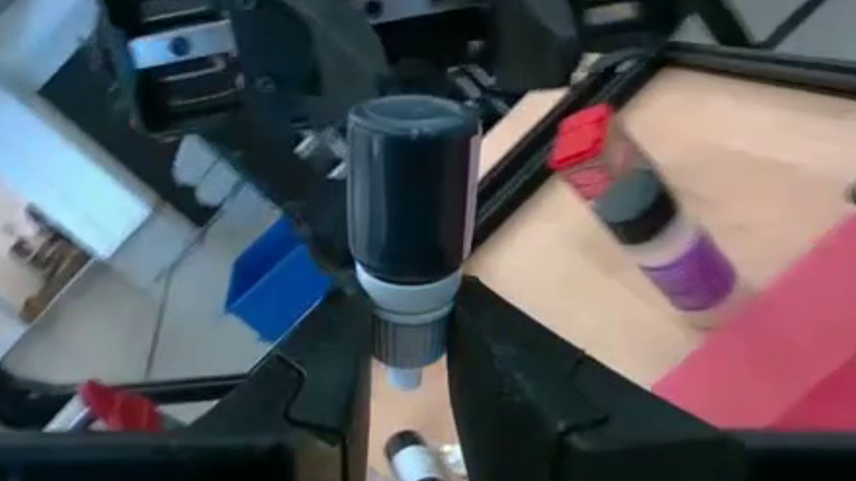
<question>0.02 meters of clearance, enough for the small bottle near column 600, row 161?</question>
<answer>No</answer>
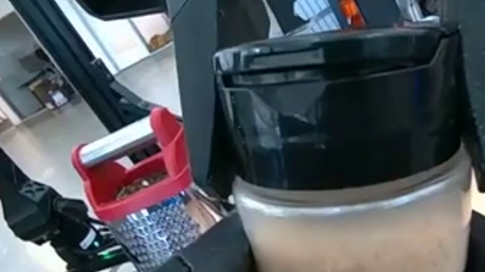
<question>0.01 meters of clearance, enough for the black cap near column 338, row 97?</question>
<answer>No</answer>
